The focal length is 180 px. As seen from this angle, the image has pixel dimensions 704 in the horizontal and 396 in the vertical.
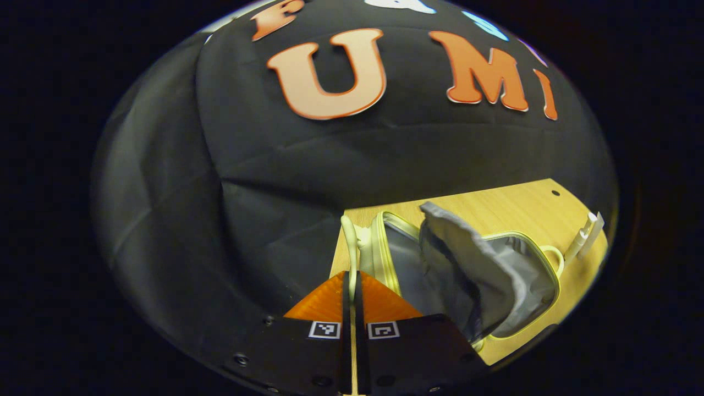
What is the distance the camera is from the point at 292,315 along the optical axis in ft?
0.225
